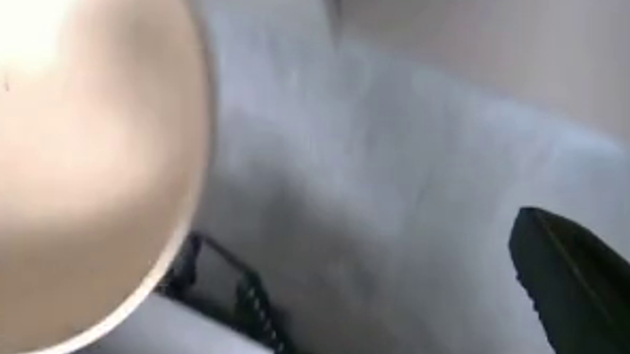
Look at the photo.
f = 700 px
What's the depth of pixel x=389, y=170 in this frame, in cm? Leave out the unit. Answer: 78.7
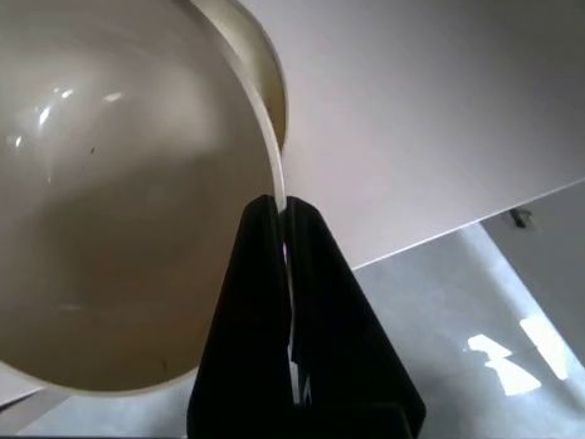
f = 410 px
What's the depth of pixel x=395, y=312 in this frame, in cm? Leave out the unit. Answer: 64.3
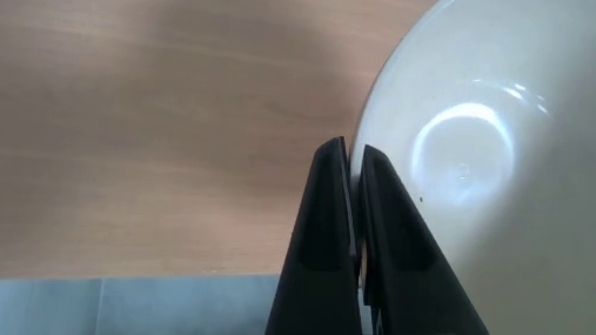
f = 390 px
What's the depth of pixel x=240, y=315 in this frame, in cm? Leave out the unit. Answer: 92.5
